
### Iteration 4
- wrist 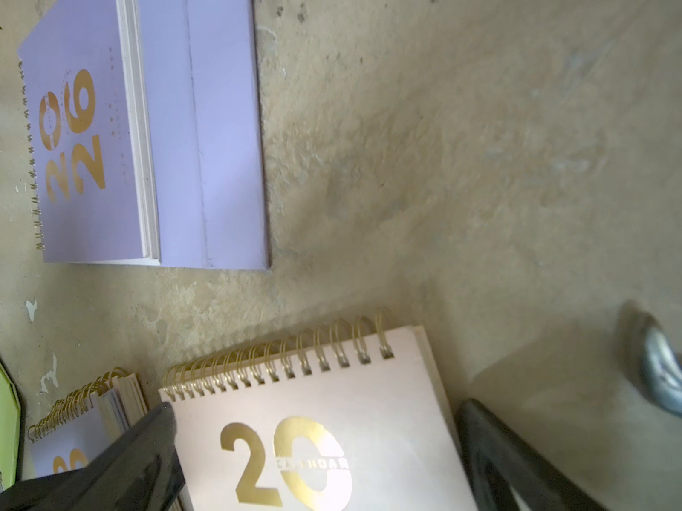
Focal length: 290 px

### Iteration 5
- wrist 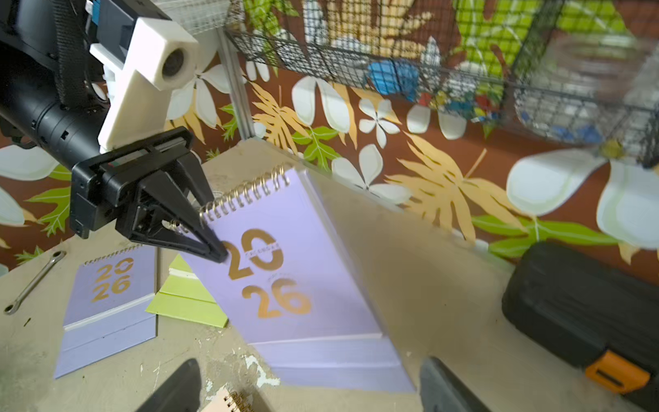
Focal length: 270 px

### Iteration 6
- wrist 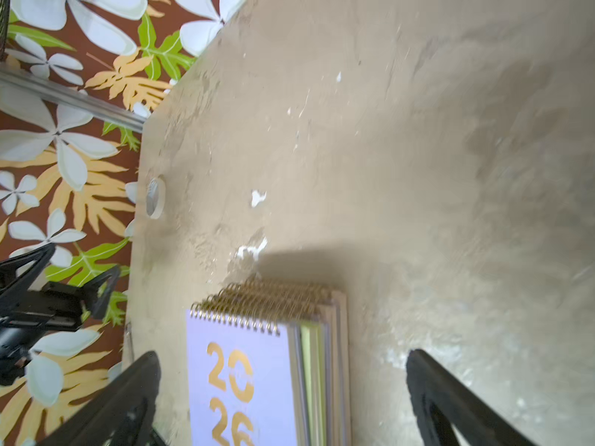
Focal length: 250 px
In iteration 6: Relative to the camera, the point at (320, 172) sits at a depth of 0.269 m.
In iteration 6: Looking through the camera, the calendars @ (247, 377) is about 0.197 m away.
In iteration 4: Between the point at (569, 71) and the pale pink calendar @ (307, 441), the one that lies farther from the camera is the pale pink calendar @ (307, 441).
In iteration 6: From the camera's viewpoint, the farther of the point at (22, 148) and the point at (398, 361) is the point at (22, 148).
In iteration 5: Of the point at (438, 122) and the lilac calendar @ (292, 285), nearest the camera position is the lilac calendar @ (292, 285).
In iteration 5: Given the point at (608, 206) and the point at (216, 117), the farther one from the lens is the point at (216, 117).
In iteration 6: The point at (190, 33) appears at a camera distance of 0.512 m.
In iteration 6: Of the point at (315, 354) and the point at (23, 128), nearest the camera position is the point at (315, 354).
